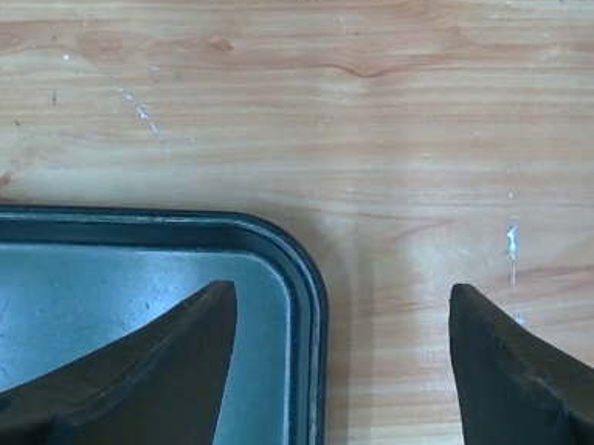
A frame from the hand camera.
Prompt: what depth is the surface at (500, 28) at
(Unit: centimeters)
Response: 23.9

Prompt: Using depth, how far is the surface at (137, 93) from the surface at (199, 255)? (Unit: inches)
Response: 2.8

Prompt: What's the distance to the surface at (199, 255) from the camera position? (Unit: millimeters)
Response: 250

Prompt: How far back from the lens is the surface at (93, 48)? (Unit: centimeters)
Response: 25.6

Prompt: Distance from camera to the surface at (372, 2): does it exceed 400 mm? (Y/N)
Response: N.

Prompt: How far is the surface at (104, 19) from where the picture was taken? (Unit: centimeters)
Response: 25.6

